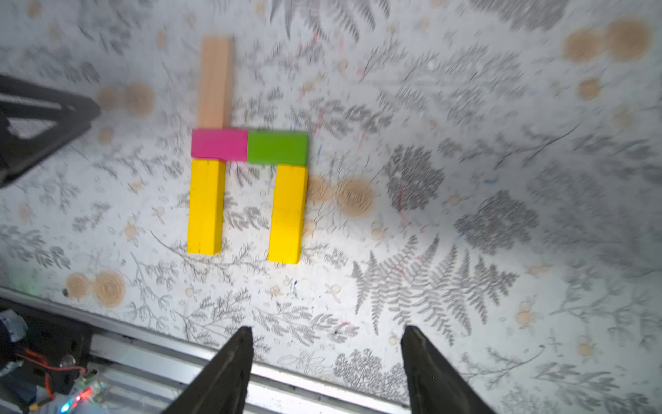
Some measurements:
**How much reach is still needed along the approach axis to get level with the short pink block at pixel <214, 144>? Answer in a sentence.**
The remaining forward travel before the fingers are even with the short pink block at pixel <214, 144> is 17.8 cm.

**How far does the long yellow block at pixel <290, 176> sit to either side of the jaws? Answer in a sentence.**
The side-to-side move that centers the gripper on the long yellow block at pixel <290, 176> is 3.9 cm left.

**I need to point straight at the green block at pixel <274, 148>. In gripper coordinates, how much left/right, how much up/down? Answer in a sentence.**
In the end effector's frame, pointing the fingers straight at the green block at pixel <274, 148> calls for a shift of 5.6 cm left and 3.2 cm up.

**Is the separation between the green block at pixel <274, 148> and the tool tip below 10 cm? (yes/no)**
No

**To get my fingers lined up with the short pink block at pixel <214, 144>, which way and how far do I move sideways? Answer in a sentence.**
The left/right gap between the gripper fingers and the short pink block at pixel <214, 144> measures 11.9 cm left.

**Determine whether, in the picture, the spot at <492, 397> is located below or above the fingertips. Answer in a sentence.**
The spot at <492, 397> appears below the fingertips in the picture.

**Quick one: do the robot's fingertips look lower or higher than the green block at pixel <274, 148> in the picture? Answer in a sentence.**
In the picture, the robot's fingertips appear lower than the green block at pixel <274, 148>.

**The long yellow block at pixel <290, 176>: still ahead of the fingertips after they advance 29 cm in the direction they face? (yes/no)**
No

